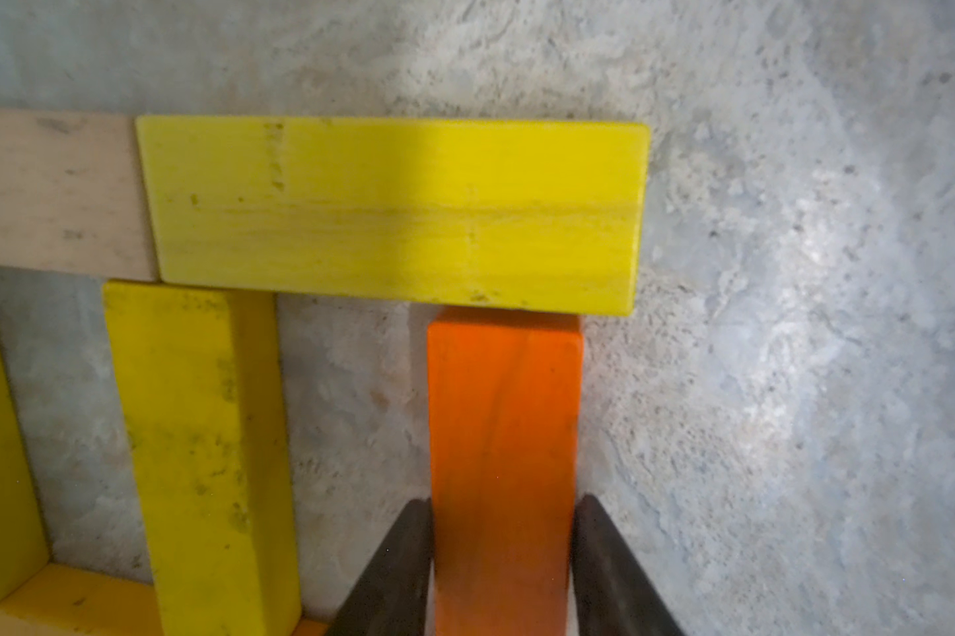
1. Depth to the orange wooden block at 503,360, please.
7.8 centimeters
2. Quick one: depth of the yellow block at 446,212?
7.5 centimeters
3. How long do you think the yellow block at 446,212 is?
8.7 centimeters
